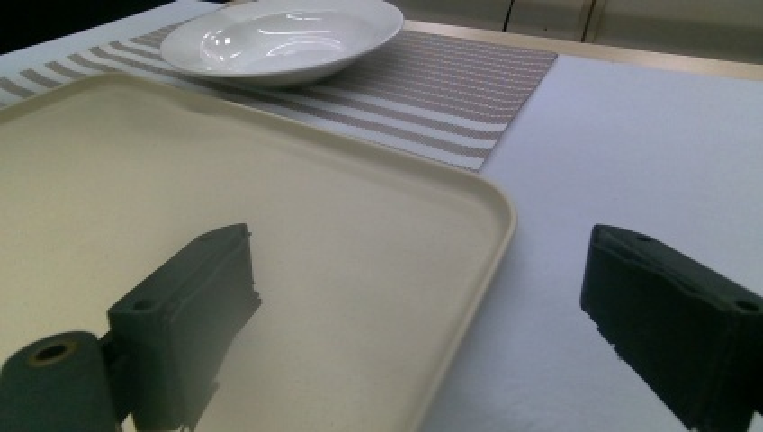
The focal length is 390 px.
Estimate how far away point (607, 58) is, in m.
0.340
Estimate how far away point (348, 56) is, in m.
0.290
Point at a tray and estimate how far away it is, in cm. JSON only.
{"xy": [141, 162], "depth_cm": 25.0}
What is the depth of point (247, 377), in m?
0.145
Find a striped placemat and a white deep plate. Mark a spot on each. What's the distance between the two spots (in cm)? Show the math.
Striped placemat: pixel (427, 98), depth: about 29.7 cm
White deep plate: pixel (270, 42), depth: about 39.5 cm
Difference across the image: about 17.1 cm
Depth difference = 39.5 - 29.7 = 9.8 cm
Distance = sqrt(difference across the image^2 + depth difference^2) = sqrt(17.1^2 + 9.8^2) = 19.7 cm
